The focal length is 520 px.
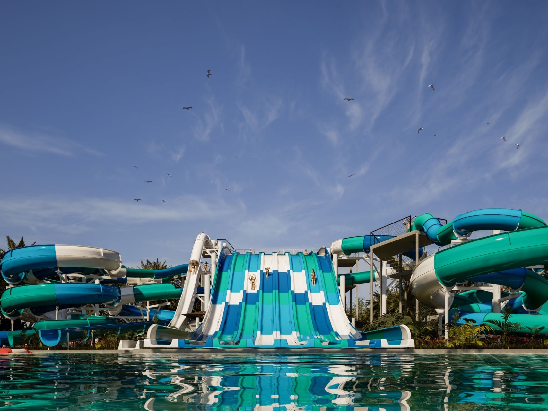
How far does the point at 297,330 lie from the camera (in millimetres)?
25511

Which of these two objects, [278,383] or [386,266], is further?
[386,266]

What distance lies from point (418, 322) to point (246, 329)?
8.71 meters

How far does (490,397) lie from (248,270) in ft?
88.5

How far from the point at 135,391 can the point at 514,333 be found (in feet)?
55.6

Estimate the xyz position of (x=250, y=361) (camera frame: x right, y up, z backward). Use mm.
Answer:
(-589, -3924, -13172)

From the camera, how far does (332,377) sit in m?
8.60

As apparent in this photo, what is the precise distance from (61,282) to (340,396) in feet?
87.9

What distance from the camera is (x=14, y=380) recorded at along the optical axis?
8.59 meters

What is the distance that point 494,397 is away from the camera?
6.10 metres

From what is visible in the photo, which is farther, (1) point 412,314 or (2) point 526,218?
(1) point 412,314

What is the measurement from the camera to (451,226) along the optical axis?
74.9 ft

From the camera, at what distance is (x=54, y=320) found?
88.4 feet

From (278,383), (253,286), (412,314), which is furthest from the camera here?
(253,286)

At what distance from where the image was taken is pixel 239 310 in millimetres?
27609

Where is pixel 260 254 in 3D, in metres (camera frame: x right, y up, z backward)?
(-0.92, -3.35, -35.65)

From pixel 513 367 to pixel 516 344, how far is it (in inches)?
340

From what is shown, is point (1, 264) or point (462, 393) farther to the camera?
point (1, 264)

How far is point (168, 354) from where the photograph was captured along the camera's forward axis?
17.1 m

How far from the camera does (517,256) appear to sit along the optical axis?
18129 millimetres

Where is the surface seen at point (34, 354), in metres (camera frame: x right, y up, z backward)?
(-8.91, -5.57, -19.64)

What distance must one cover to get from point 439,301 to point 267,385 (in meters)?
19.1

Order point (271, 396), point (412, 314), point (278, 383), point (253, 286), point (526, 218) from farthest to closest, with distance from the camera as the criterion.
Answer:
1. point (253, 286)
2. point (412, 314)
3. point (526, 218)
4. point (278, 383)
5. point (271, 396)
